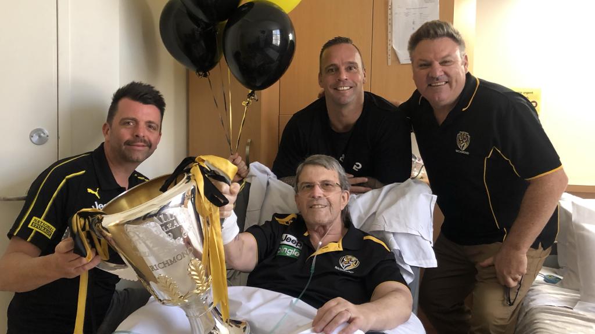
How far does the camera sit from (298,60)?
2588mm

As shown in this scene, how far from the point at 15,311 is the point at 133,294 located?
410mm

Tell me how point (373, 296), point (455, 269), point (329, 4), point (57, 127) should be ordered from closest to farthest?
point (373, 296), point (57, 127), point (455, 269), point (329, 4)

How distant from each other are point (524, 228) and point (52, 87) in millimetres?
1989

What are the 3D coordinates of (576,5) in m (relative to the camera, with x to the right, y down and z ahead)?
(1.95, -1.13, 2.88)

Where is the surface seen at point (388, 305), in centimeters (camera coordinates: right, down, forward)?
(28, 42, 125)

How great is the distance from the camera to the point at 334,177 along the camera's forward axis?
1584 mm

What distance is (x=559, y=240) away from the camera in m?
2.08

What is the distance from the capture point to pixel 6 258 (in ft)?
4.39

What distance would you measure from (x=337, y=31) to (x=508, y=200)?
1403 mm

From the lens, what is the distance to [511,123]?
1.61 m

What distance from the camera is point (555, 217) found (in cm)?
183

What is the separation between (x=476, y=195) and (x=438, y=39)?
0.69 m

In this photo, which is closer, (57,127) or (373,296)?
(373,296)

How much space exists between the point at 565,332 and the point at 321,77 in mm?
1487

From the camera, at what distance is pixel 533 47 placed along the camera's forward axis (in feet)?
9.75

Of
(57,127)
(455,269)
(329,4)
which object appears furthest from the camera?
(329,4)

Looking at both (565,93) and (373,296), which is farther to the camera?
(565,93)

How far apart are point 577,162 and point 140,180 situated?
9.64 ft

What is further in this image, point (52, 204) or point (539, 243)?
point (539, 243)

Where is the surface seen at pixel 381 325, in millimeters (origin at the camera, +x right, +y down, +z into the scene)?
(246, 466, 1205)

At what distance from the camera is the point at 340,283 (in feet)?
4.69

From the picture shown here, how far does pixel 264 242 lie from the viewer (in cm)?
152
